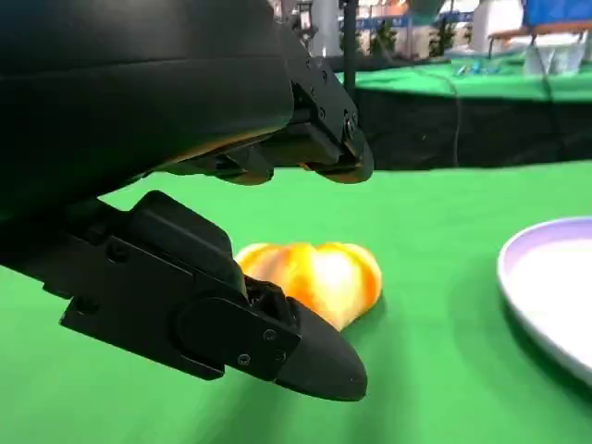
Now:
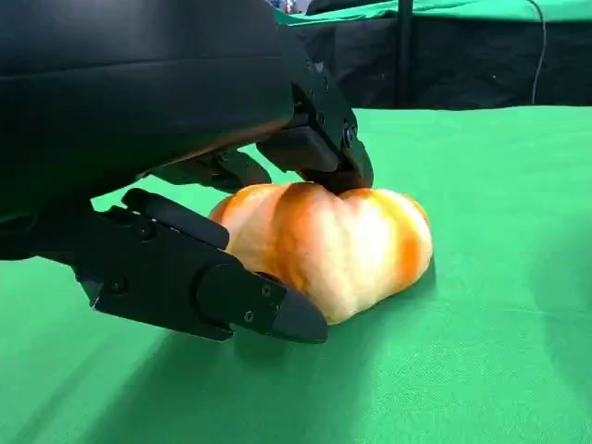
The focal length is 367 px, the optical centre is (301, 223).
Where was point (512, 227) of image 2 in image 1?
[438, 269]
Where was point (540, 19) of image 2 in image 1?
[455, 95]
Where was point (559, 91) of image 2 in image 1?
[474, 150]
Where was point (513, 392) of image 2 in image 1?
[439, 377]
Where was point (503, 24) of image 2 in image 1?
[427, 98]
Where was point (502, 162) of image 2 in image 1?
[430, 218]
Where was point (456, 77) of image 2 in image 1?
[393, 138]
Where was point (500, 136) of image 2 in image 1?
[429, 196]
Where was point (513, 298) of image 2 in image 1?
[439, 319]
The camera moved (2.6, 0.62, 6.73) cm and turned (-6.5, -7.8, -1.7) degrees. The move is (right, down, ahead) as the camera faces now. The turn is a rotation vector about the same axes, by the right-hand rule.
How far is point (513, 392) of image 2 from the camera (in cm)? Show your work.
In image 1: (439, 377)
Lens distortion: small
Without the rotation = (439, 377) rotated by (6.5, 7.8, 1.7) degrees = (488, 343)
Shift in y = 343 - 392 = -49 px
Pixels from centre = 343 - 223 = 120 px
Depth = (focal length * move down - pixels from centre * move ahead) / shift = (367 * 0.62 - 120 * 6.73) / (-49) = (227.54 - 807.6) / (-49) = -580.06 / (-49) = 11.8 cm
